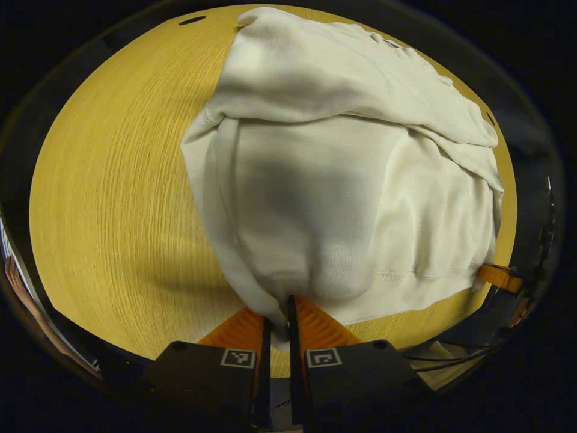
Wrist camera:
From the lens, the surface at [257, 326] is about 0.091 m away.
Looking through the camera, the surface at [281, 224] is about 0.132 m away.
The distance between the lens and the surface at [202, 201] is 0.121 m.
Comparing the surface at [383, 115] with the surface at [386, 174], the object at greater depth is the surface at [386, 174].
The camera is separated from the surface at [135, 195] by 0.131 m.
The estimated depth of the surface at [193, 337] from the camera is 0.154 m.
